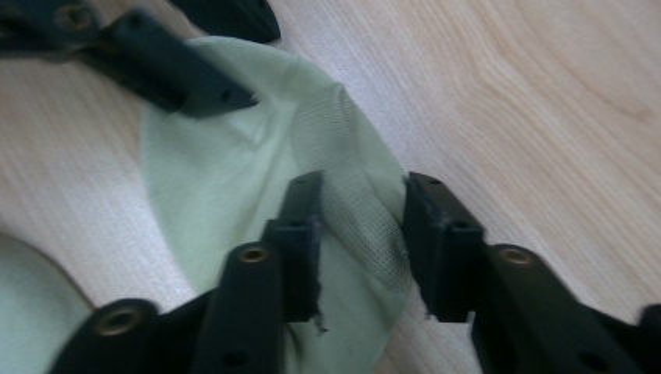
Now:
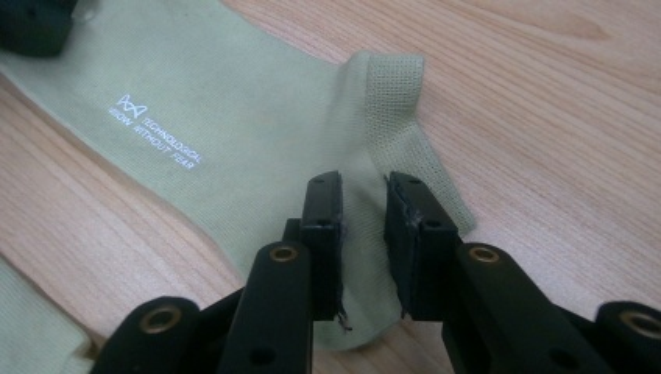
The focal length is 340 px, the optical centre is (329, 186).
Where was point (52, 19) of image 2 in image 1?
moved
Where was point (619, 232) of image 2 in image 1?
out of view
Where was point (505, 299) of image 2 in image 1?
on the gripper
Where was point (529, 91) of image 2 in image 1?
out of view
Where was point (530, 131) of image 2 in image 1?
out of view
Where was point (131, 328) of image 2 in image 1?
on the gripper
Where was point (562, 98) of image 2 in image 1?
out of view
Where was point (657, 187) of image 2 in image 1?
out of view
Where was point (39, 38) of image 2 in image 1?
moved
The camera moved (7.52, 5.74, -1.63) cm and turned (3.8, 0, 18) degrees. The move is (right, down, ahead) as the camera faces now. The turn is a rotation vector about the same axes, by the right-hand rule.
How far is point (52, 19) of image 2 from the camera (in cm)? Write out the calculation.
Same point in image 1: it moved, so can't triangulate
Depth by eye ≈ 12.7 cm
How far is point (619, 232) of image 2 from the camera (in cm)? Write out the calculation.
Same point in image 1: out of view, so can't triangulate
Depth by eye ≈ 11.1 cm
